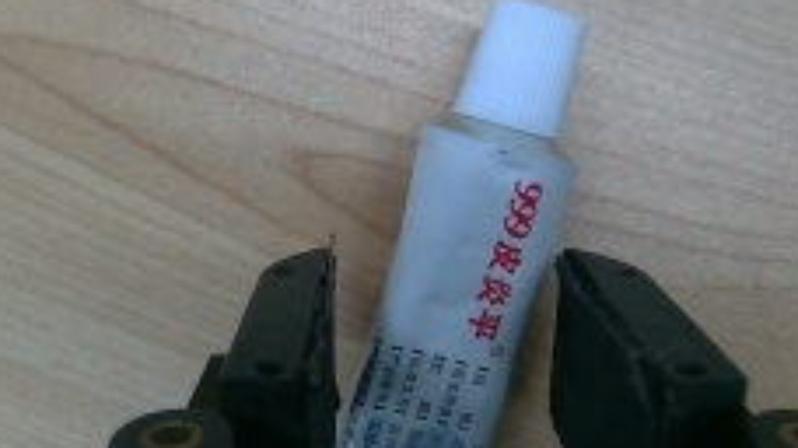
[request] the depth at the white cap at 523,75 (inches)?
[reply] 4.0 in
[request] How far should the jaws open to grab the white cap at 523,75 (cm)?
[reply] 1.3 cm
